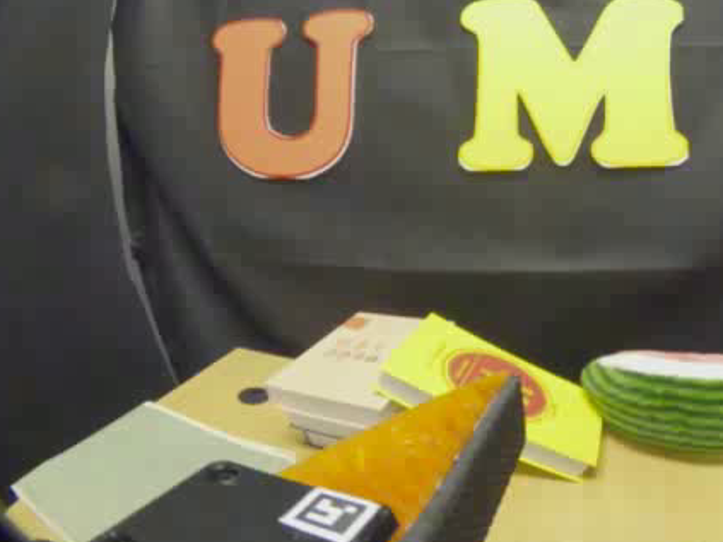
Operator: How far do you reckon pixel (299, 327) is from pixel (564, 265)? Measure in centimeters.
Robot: 50.9 cm
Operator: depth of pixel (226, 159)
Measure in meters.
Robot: 1.038 m
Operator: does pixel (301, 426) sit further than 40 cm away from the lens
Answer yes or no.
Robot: Yes
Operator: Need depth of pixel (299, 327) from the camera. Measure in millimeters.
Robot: 1060 mm
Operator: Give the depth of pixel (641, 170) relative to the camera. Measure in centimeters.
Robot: 74.8 cm
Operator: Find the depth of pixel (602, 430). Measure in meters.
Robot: 0.675 m
